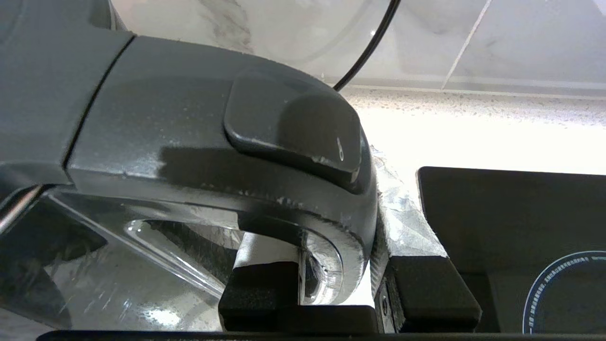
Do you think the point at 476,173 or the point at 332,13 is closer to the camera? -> point at 332,13
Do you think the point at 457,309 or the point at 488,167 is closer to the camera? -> point at 457,309
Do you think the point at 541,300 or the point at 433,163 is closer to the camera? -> point at 541,300
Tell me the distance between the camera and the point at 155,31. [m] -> 0.269
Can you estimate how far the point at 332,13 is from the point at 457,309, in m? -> 0.242
